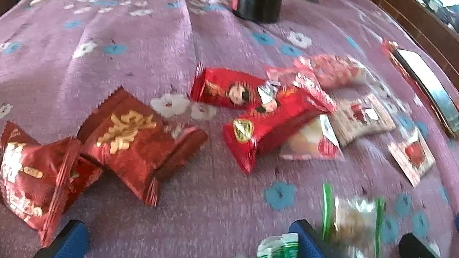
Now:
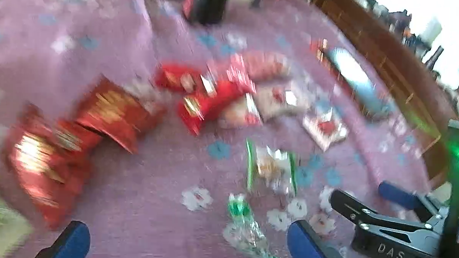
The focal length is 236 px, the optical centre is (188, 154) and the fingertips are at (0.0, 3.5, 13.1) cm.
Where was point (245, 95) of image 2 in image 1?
[319, 114]
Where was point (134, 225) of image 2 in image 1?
out of view
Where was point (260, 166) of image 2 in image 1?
[339, 228]
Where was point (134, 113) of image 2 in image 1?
[154, 143]
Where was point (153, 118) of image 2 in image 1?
[184, 149]
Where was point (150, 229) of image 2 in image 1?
out of view
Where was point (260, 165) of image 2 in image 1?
[340, 227]
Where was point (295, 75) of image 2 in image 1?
[373, 84]
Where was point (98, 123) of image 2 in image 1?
[105, 155]
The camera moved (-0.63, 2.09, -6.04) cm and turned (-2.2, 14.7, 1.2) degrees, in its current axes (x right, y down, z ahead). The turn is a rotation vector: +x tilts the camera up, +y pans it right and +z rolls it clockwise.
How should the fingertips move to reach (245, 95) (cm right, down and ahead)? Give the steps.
Same point in image 1: (319, 114)
Lens distortion: too large to triangulate
Depth by eye ≈ 20.2 cm
Right of the camera ≈ 5.1 cm
Down from the camera ≈ -5.3 cm
From the fingertips = (right, down, depth) − fingertips = (5.1, -5.3, 20.2) − (0.0, 3.5, 13.1) = (5.1, -8.8, 7.1) cm
Between the fingers? no
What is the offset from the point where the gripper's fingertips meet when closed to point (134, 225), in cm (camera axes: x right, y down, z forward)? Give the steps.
Same point in image 1: out of view, so can't triangulate
Depth by eye ≈ 14.7 cm
Right of the camera ≈ -3.5 cm
Down from the camera ≈ 4.7 cm
From the fingertips = (right, down, depth) − fingertips = (-3.5, 4.7, 14.7) − (0.0, 3.5, 13.1) = (-3.5, 1.2, 1.6) cm
Between the fingers? maybe
